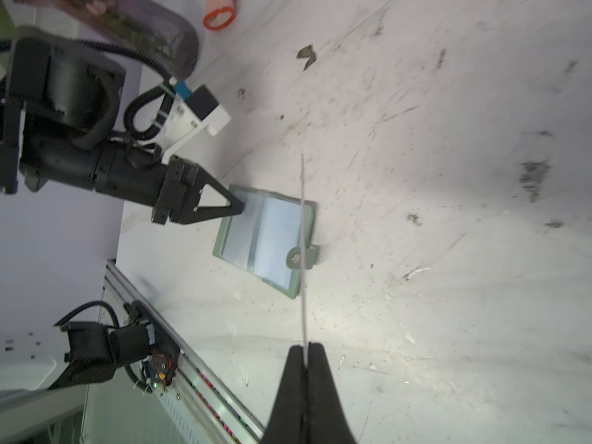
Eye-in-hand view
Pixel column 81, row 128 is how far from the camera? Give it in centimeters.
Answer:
23.6 centimeters, roughly.
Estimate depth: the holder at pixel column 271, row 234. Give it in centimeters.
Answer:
32.0 centimeters.
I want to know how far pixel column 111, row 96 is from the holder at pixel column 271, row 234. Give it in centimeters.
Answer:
Looks like 20.4 centimeters.
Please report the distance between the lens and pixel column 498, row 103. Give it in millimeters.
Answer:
It's roughly 183 millimeters from the lens.
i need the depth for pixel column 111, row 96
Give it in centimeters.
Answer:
I'd estimate 23.0 centimeters.
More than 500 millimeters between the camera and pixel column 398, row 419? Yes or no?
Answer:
no
